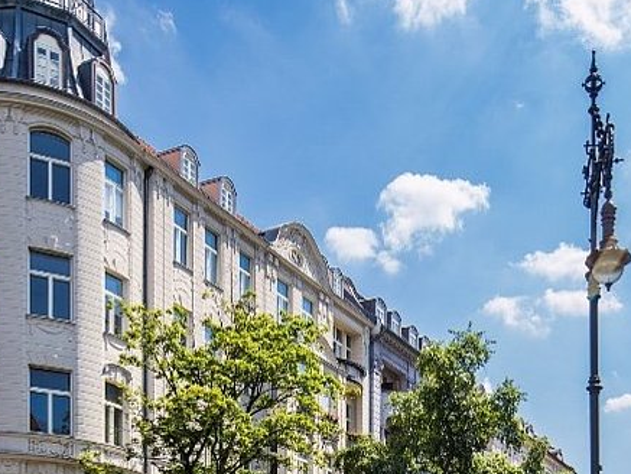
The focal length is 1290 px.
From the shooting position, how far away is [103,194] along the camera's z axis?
3662cm

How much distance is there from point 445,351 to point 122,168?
10.8m

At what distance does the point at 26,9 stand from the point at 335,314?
22.3 metres

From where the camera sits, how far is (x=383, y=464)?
36895 mm

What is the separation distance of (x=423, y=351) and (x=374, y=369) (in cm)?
2279

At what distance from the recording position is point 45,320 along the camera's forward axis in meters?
34.6

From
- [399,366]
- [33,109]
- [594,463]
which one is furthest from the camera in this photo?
[399,366]

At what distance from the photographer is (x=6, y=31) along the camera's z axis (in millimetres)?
37325

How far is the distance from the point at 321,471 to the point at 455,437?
53.2 feet

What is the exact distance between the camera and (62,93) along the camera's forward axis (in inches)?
1390

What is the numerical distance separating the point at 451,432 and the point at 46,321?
11683mm

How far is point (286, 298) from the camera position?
4999 centimetres

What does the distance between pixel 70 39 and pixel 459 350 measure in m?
14.6

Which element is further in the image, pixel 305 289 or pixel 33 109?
pixel 305 289

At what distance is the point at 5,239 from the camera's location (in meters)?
34.4

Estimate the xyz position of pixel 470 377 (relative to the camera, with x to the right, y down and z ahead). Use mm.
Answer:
(4432, 4040, 36716)

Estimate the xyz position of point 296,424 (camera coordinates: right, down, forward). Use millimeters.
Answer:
(-434, 4350, 29903)

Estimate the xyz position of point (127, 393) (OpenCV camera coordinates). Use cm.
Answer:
(-476, 398, 3284)

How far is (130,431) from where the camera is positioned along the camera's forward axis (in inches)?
1484

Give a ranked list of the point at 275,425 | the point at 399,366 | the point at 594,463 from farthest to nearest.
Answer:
1. the point at 399,366
2. the point at 275,425
3. the point at 594,463

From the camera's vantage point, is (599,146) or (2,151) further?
(2,151)

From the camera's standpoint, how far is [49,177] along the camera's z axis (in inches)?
1391

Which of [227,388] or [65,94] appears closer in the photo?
[227,388]
